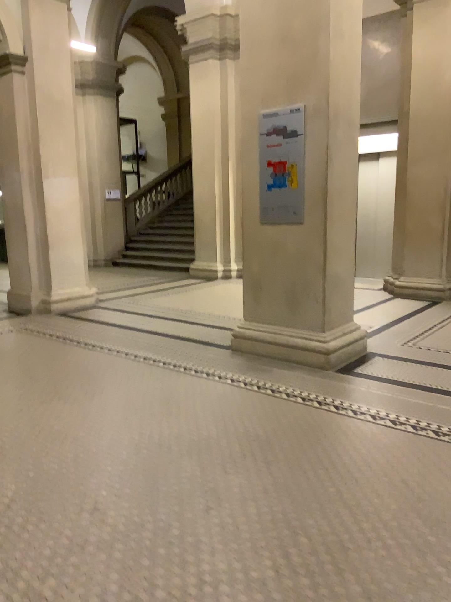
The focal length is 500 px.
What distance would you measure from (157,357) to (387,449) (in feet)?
7.76

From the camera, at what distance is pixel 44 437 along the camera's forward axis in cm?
299

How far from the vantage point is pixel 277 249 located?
167 inches

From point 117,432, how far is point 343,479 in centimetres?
135

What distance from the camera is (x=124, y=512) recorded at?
7.23ft

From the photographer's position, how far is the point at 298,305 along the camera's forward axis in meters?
4.20

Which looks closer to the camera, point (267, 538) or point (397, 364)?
point (267, 538)

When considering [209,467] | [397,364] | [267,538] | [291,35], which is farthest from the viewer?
[397,364]

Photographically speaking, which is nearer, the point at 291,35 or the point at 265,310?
the point at 291,35

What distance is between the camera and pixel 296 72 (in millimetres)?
3900

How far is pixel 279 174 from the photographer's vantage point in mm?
4137

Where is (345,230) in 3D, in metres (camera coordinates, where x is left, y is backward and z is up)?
(-0.99, -4.11, 0.53)

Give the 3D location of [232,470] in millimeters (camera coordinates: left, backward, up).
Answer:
(-41, -2541, -893)

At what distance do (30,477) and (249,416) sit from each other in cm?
133

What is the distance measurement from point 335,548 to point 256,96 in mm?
3473

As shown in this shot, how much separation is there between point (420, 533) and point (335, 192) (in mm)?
2714

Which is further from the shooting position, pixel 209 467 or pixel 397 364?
pixel 397 364

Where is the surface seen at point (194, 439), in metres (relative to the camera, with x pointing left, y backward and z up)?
(0.17, -2.89, -0.84)

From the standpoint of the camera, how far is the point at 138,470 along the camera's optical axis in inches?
101

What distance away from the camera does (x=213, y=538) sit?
6.60ft

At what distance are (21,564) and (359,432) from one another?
1882mm

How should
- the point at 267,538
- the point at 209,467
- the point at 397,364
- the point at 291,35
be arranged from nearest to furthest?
the point at 267,538 → the point at 209,467 → the point at 291,35 → the point at 397,364

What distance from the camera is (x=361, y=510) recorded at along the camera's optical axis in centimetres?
217
